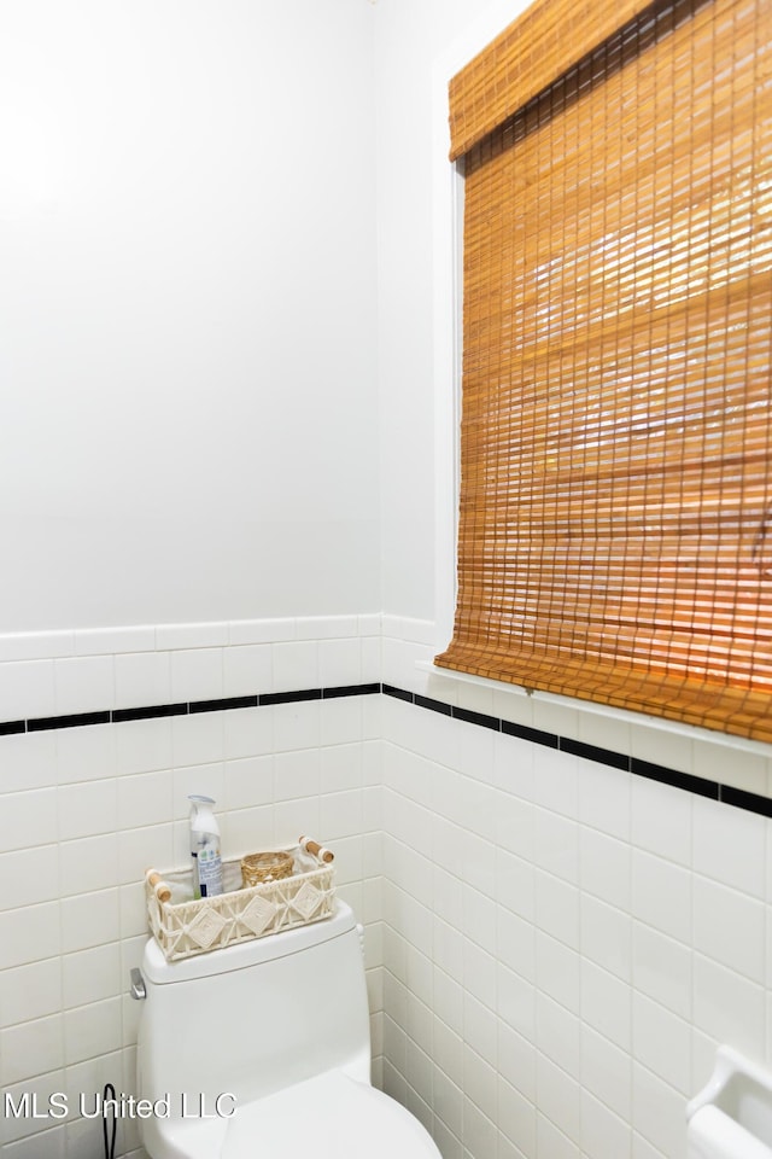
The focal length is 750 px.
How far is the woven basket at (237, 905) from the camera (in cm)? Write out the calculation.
Endpoints: (148, 919), (335, 879)
Real size ≈ 36.2 cm
Size in pixels = sqrt((335 - 148)^2 + (919 - 879)^2) = 191 px
Depth = focal length * real size / size in pixels = 750 * 36.2 / 191 = 142.1 cm
